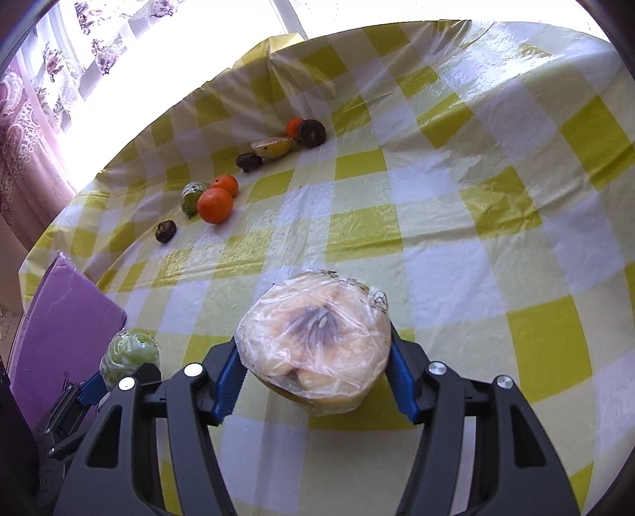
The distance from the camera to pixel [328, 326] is 9 centimetres.
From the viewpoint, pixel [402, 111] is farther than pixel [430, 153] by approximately 4 centimetres.
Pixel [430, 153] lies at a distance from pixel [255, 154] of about 25 centimetres.
